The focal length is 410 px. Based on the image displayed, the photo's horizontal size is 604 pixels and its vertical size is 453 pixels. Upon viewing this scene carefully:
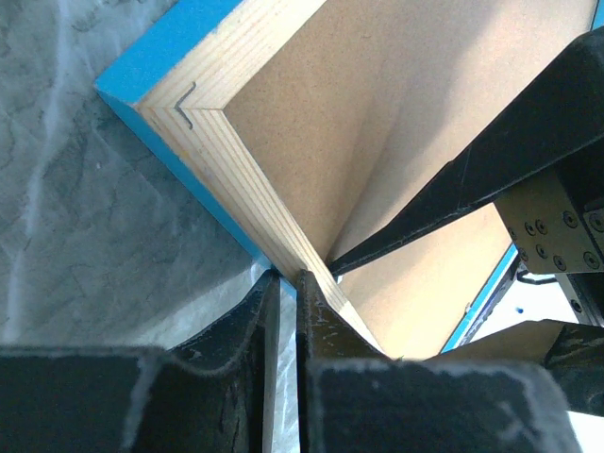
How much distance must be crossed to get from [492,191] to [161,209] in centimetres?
9.8

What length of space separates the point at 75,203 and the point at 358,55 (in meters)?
0.09

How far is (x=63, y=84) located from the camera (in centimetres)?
8.5

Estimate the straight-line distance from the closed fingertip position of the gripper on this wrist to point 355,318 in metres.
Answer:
0.07

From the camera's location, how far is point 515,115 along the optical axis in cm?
11.2

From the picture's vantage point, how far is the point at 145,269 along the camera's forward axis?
121 mm

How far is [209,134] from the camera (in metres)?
0.09

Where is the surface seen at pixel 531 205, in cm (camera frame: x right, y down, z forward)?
(8.7, -0.8, 15.3)

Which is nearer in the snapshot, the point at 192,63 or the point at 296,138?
the point at 192,63

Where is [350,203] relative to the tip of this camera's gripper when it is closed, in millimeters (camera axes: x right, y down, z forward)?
(25, -28, 20)

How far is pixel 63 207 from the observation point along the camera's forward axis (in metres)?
0.10

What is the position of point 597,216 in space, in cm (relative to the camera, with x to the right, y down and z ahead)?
(9.2, -0.3, 12.5)

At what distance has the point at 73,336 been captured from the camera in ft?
0.37

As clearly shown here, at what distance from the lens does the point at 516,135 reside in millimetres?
113

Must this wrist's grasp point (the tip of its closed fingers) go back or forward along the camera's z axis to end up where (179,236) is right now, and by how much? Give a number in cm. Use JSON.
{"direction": "back", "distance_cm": 2.5}

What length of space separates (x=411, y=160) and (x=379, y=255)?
5.7 centimetres

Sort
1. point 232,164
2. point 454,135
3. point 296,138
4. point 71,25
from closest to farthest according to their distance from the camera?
point 71,25, point 232,164, point 296,138, point 454,135

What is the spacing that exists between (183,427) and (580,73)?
0.11m

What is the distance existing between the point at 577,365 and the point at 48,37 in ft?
0.51

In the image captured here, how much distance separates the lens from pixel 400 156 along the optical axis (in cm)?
18.2

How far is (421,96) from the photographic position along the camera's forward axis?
0.17m

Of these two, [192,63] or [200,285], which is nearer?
[192,63]

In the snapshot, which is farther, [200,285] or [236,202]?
[200,285]

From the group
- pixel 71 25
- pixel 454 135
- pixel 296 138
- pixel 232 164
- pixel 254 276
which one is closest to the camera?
pixel 71 25

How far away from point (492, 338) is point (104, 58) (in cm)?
16.5

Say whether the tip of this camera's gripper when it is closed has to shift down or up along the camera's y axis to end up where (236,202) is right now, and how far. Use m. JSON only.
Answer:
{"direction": "up", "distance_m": 0.025}

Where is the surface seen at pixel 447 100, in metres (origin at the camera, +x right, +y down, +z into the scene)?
(0.069, -0.059, 0.192)
